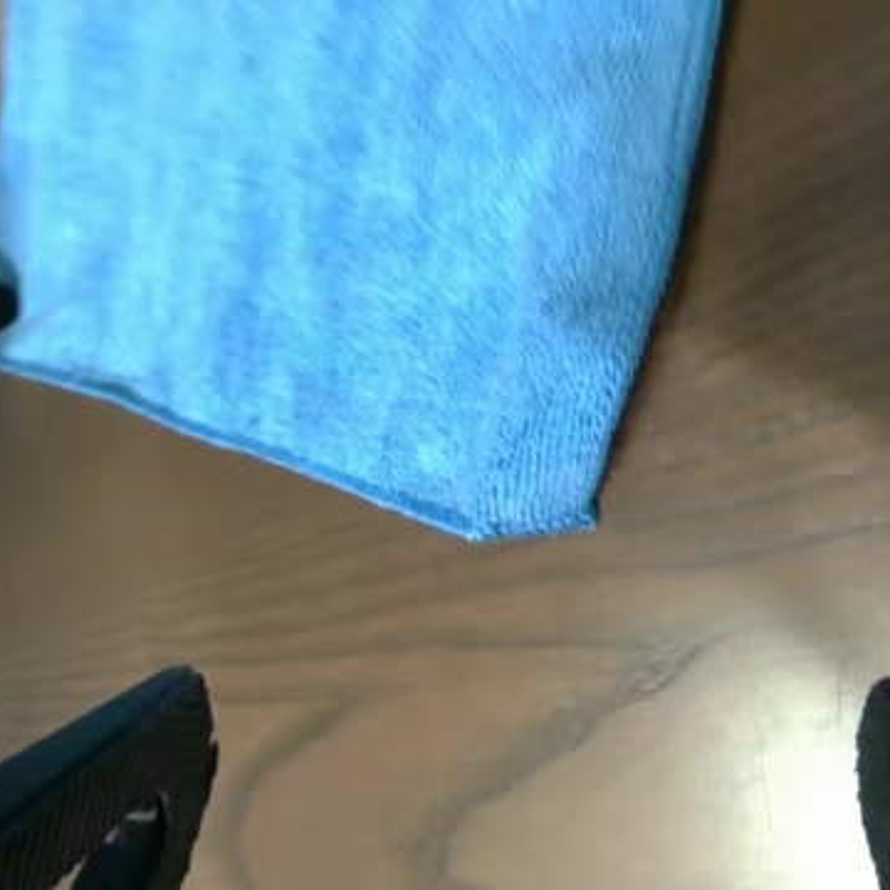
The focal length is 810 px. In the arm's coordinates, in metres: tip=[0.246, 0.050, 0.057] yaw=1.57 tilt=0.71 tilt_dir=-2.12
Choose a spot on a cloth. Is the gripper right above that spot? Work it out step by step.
Cloth: at (330, 211)
Going straight down, the gripper lands at: (744, 606)
Error right in the picture ≈ -0.115 m
Error up in the picture ≈ 0.085 m
Picture right, in the arm's axes = (cos(yaw), sin(yaw)) = (cos(1.57), sin(1.57)) = (0.001, 1.000)
Picture up, in the arm's axes = (-sin(yaw), cos(yaw)) = (-1.000, 0.001)
Move = error right * picture right + error up * picture up = -0.115 * (0.001, 1.000) + 0.085 * (-1.000, 0.001) = (-0.085, -0.115) m
Target = tip + move = (0.246, 0.050) + (-0.085, -0.115) = (0.161, -0.065) m
Length of the move = sqrt((-0.085)^2 + (-0.115)^2) = 0.143 m
Lined up (within 0.02 m)? 0.143 >= 0.02, so no
